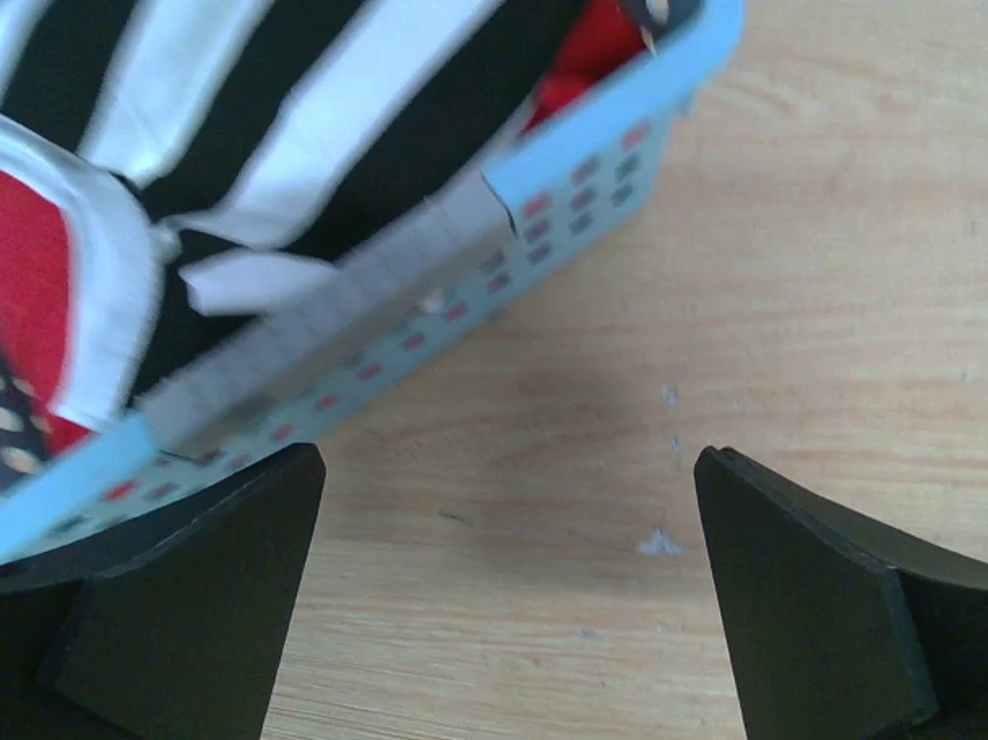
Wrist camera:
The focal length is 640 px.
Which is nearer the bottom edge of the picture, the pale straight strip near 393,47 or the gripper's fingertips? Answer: The gripper's fingertips.
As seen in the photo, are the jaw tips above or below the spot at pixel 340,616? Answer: Above.
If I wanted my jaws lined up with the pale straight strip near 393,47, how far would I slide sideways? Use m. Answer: Left: 0.016 m.
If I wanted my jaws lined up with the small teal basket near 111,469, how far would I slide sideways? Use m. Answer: Left: 0.067 m.
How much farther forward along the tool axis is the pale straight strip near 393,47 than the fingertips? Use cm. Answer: 5.4 cm.
